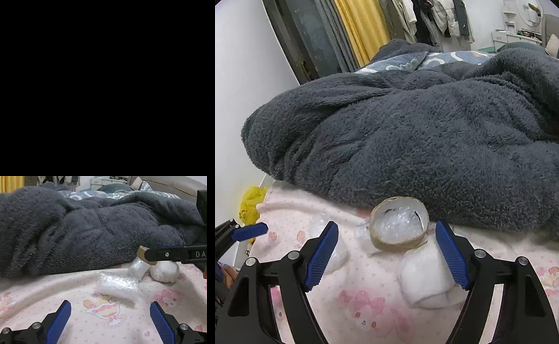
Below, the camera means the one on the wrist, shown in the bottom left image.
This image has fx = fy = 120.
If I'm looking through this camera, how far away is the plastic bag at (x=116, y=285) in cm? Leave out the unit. 16.6
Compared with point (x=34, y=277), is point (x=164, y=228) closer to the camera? nope
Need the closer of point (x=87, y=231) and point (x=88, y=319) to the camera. point (x=88, y=319)
